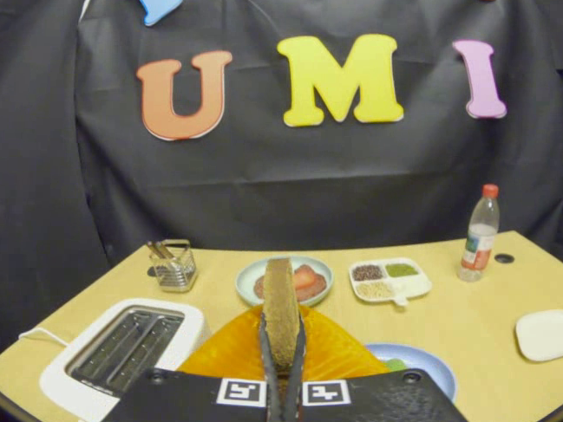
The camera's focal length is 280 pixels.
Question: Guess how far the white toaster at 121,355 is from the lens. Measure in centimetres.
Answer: 18 cm

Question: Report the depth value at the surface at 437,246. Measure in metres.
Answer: 0.66 m

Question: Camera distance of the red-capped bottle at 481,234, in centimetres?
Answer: 45 cm

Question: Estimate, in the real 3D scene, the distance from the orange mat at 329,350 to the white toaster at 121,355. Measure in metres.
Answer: 0.20 m

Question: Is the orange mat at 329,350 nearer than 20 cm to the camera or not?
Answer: Yes

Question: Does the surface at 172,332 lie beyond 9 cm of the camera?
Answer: Yes

